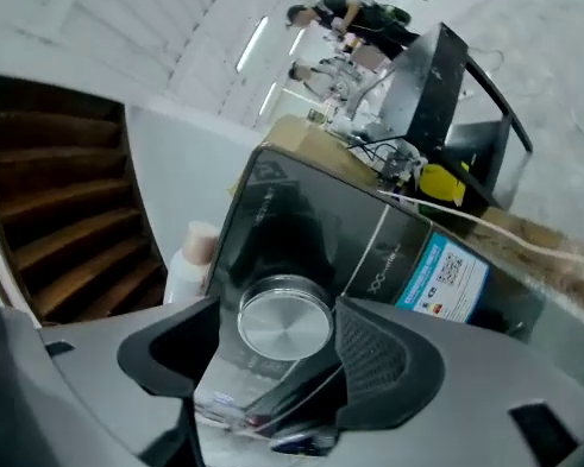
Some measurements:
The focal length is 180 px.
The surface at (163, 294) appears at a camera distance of 1.5 metres.
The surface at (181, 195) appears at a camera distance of 1.4 metres.
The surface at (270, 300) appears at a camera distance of 0.1 metres.
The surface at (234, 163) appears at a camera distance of 1.4 metres.
